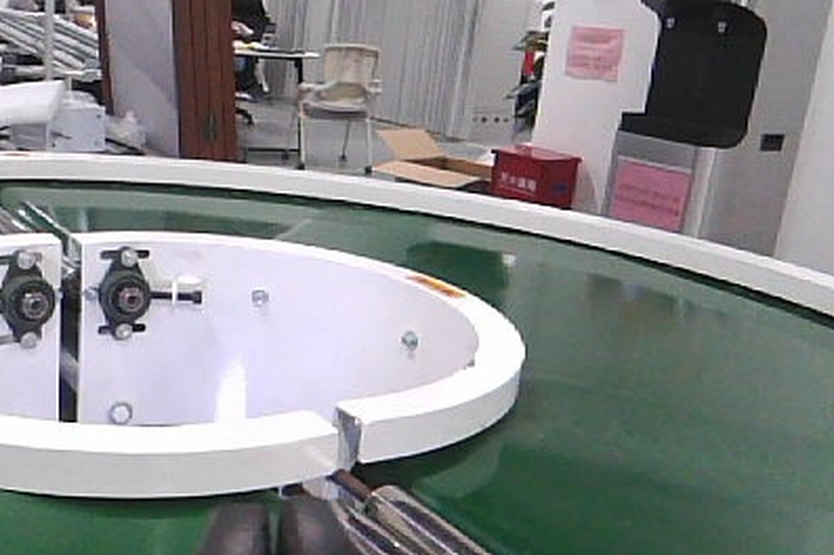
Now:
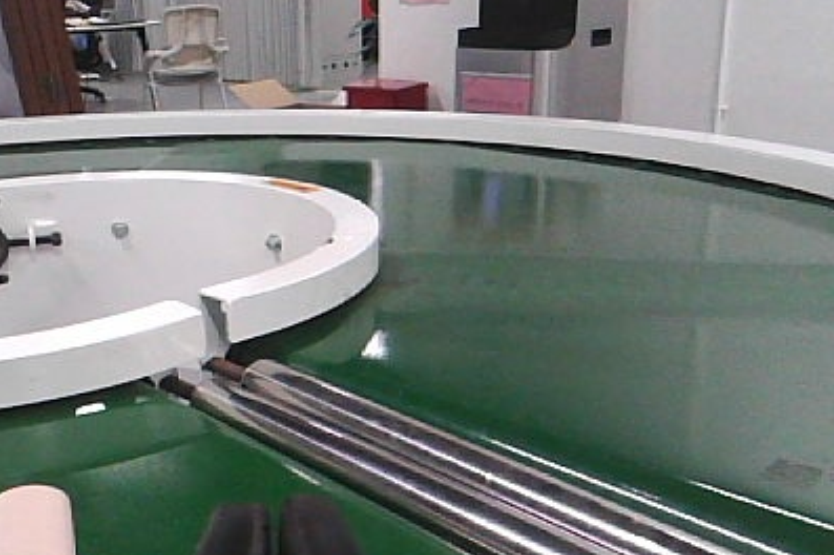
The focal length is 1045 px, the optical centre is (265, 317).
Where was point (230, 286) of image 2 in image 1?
[366, 404]
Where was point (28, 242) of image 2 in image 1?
[170, 297]
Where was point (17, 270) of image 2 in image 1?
[156, 321]
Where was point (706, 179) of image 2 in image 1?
out of view
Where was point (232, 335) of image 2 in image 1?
[362, 454]
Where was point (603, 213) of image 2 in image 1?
[757, 365]
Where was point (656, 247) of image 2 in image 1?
[810, 418]
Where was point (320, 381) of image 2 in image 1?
[444, 522]
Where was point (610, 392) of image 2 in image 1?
out of view
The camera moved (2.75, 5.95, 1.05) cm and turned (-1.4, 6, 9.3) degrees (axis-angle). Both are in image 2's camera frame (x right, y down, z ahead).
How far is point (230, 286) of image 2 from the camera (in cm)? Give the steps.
In image 1: (366, 404)
Lens distortion: small
With the camera's turn undone = (366, 404) rotated by (1.4, -6, -9.3) degrees = (267, 370)
Parallax in y = 370 - 286 = 84 px
Pixels from centre = 370 - 317 = 53 px
Depth = (focal length * move down - pixels from centre * move ahead) / parallax = (1045 * 5.95 - 53 * 1.05) / 84 = (6217.75 - 55.65) / 84 = 6162.1 / 84 = 73.4 cm
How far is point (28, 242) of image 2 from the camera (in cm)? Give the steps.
In image 1: (170, 297)
Lens distortion: small
With the camera's turn undone = (170, 297) rotated by (1.4, -6, -9.3) degrees = (54, 296)
Parallax in y = 296 - 242 = 54 px
Pixels from centre = 296 - 317 = -21 px
Depth = (focal length * move down - pixels from centre * move ahead) / parallax = (1045 * 5.95 - (-21) * 1.05) / 54 = (6217.75 - (-22.05)) / 54 = 6239.8 / 54 = 115.6 cm
